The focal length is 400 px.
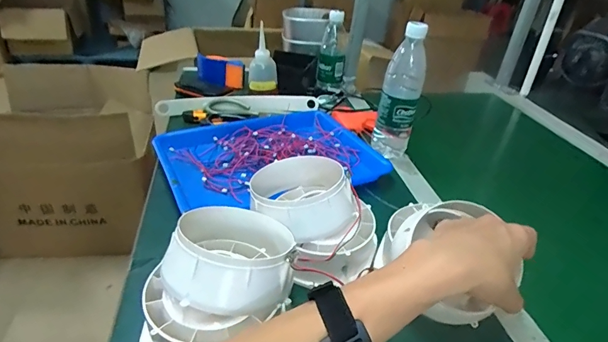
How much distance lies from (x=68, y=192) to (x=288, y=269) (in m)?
1.187

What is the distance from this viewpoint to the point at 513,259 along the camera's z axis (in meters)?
0.321

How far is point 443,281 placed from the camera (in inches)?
11.33

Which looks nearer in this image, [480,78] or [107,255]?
[480,78]

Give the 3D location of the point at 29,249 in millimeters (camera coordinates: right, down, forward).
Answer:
(-954, 272, 1374)

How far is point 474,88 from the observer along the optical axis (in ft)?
3.636

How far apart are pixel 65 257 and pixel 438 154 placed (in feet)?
4.360

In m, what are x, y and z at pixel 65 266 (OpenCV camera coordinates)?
(-0.835, 0.335, 1.382)

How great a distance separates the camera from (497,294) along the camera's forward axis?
1.026ft

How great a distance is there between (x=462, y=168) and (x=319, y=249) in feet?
2.840

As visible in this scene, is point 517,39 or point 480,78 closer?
point 517,39

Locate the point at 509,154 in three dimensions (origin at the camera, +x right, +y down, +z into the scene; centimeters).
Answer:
(60.3, -4.9, 116.0)

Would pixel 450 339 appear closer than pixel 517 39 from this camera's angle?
Yes

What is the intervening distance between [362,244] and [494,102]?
2.719 feet

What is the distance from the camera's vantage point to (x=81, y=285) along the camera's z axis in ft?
4.448

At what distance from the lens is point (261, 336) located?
28.2cm

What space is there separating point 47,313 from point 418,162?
1.283 meters

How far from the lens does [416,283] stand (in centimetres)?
28.8

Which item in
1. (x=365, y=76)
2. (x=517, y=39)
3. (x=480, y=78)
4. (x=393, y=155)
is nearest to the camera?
(x=393, y=155)

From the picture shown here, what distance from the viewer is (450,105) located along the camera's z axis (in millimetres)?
1116

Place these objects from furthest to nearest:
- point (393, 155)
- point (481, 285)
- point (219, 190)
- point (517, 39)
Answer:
point (517, 39), point (393, 155), point (219, 190), point (481, 285)

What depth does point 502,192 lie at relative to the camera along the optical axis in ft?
3.901

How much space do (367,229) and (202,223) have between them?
7.35 inches
